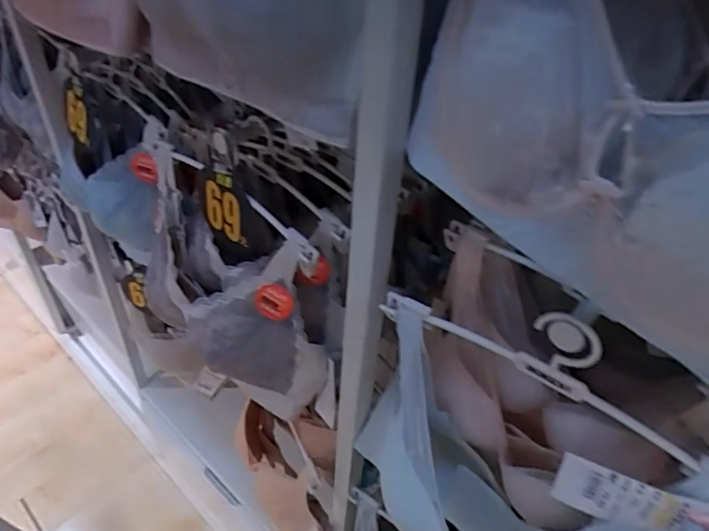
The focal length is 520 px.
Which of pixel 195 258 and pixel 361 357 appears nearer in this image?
pixel 361 357

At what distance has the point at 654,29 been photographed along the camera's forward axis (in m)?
0.31

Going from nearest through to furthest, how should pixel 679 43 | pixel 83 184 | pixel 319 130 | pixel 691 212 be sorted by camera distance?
pixel 691 212
pixel 679 43
pixel 319 130
pixel 83 184

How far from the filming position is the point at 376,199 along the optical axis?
0.40 m

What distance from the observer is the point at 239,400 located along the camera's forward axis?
3.666ft

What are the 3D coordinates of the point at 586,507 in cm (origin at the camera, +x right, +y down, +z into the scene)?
(15.8, 16.5, 36.1)

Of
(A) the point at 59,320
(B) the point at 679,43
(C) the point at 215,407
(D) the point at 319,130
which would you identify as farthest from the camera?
(A) the point at 59,320

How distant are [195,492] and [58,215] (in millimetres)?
790

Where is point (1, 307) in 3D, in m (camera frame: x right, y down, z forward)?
(-1.366, 0.162, 1.961)

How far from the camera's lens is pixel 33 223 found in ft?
4.08

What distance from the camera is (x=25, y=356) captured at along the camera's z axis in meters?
1.79

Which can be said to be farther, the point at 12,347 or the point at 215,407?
the point at 12,347

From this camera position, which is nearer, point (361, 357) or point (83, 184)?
point (361, 357)

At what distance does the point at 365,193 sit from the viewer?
0.40 metres

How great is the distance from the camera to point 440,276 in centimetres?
68.9

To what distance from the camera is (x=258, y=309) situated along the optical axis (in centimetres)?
53.5

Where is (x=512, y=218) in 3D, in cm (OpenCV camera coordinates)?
(8.9, -2.7, 29.7)

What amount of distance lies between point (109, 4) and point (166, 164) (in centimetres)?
17.3

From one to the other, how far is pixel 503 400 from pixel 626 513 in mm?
185

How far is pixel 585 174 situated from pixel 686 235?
55mm

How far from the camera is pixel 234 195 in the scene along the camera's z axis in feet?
1.74

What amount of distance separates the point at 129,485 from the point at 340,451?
1.07 meters

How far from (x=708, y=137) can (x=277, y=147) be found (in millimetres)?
456
